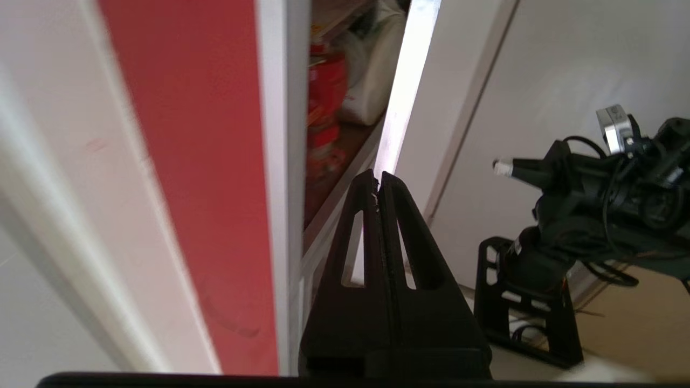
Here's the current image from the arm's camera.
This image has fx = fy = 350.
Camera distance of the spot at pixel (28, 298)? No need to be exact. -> about 0.37 metres
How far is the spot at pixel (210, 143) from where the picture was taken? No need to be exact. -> about 0.35 metres
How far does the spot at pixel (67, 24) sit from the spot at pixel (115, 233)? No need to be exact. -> about 0.22 metres
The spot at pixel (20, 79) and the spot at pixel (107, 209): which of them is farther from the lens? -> the spot at pixel (107, 209)
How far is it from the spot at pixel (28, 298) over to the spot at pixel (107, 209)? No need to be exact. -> about 0.12 metres
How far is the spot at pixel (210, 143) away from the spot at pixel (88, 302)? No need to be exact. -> about 0.29 metres
